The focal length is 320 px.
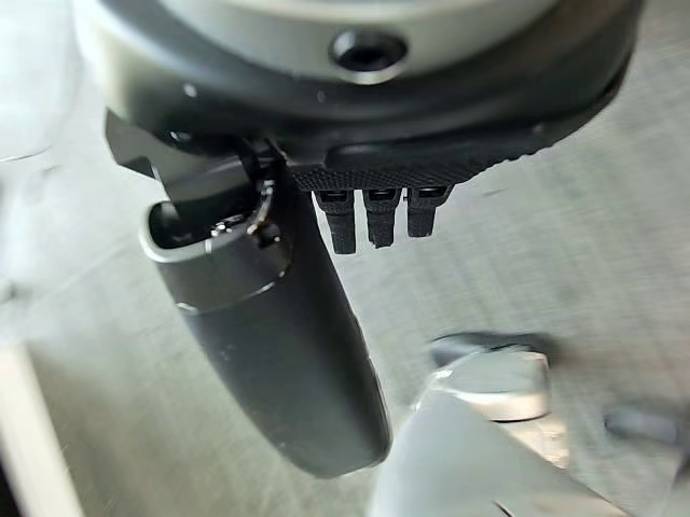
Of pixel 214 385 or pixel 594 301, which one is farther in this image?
pixel 214 385

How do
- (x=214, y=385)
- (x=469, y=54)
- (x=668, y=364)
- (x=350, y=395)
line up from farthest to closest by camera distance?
(x=214, y=385) > (x=668, y=364) > (x=350, y=395) > (x=469, y=54)

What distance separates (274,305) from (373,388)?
0.045m

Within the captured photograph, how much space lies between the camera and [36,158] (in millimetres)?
913

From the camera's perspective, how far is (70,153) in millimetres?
872

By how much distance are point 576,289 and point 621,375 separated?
0.476 feet

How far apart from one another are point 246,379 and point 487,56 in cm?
7.4

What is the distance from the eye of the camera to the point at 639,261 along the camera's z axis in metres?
0.478

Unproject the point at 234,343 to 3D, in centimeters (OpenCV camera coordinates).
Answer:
(-2.3, 1.5, 6.8)

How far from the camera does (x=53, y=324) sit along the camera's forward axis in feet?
3.053

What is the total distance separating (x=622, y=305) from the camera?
0.488m

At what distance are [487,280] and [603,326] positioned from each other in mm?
177

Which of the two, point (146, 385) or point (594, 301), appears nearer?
point (594, 301)

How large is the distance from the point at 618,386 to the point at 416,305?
1.057ft

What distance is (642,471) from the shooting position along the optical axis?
1.616 feet

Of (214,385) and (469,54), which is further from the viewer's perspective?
(214,385)

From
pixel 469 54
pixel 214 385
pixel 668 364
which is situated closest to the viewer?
pixel 469 54

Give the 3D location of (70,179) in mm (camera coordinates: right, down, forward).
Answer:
(-732, -243, 878)

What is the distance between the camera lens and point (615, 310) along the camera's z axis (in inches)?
19.36

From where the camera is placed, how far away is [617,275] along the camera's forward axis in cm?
48.8

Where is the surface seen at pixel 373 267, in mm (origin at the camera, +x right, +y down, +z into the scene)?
(57, -4, 606)

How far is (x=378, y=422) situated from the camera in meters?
0.096

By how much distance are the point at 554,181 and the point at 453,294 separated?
0.762 feet
